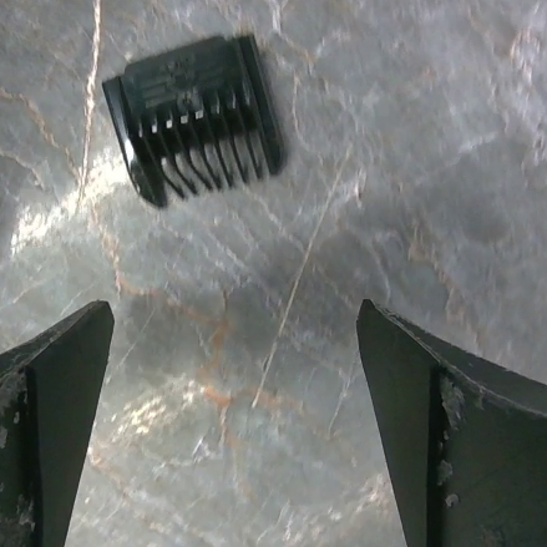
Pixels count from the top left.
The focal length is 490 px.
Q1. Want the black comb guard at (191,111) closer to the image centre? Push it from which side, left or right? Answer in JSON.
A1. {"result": "left"}

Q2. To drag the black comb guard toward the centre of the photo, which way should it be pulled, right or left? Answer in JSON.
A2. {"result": "right"}

